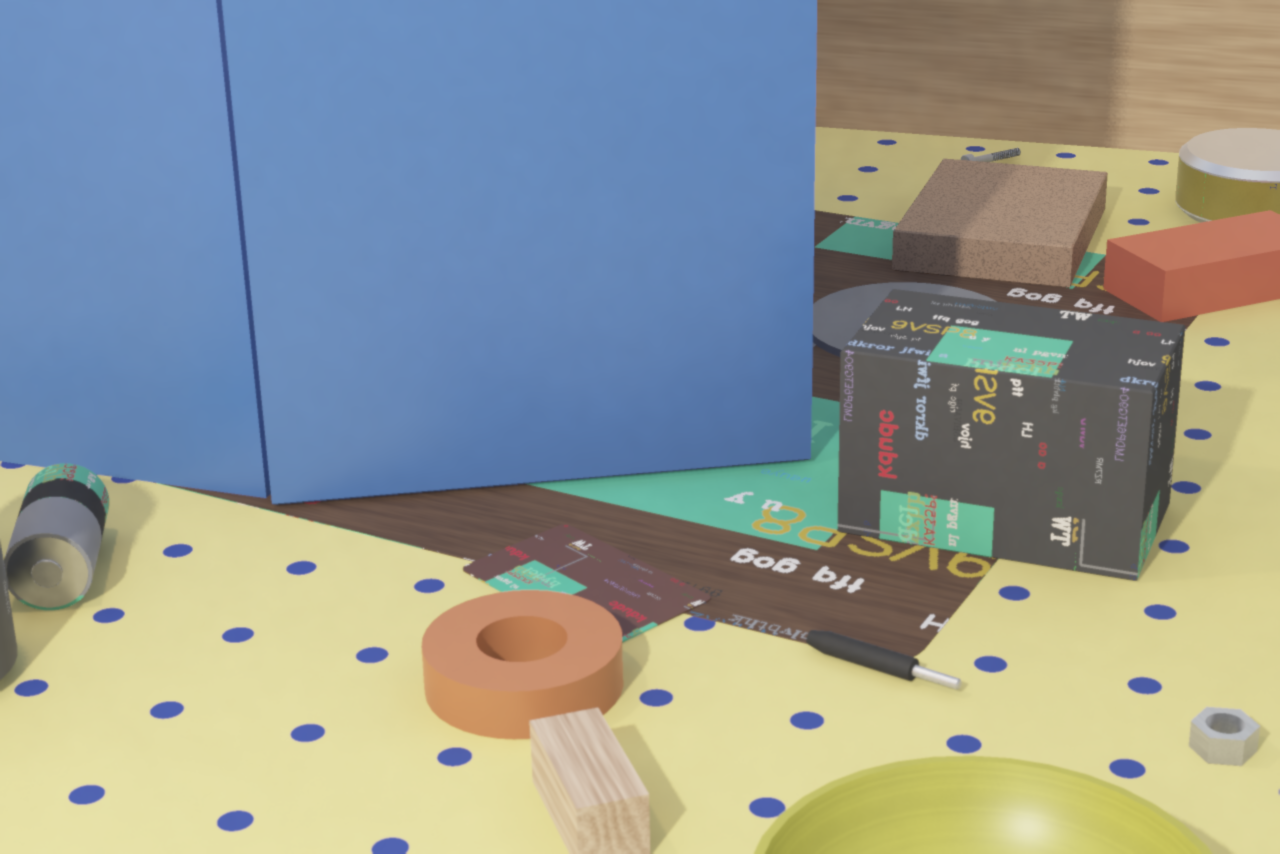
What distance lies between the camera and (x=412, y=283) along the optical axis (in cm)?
87.8

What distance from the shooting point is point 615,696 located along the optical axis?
0.768m

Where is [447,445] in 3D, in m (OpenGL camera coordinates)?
(-0.079, -0.008, -0.909)

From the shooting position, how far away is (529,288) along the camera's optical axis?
2.908 feet

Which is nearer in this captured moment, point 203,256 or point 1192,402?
point 203,256

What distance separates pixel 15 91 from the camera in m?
0.878

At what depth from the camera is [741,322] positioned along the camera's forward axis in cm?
90.6

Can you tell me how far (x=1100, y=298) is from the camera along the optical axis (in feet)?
3.623

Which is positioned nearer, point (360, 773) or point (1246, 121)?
point (360, 773)

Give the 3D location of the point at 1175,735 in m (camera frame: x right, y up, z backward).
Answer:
(0.179, -0.103, -0.744)

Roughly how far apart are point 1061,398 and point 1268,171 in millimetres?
410

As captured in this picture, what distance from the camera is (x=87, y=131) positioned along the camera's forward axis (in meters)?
0.875

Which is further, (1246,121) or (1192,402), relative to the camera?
(1246,121)

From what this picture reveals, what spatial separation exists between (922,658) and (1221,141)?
535mm

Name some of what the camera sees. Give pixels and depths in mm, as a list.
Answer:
- bolt (993, 155): 1297 mm
- battery (57, 537): 825 mm

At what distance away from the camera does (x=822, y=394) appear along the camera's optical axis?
1004mm

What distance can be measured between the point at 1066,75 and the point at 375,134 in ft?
2.459

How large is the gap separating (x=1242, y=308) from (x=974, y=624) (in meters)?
0.351
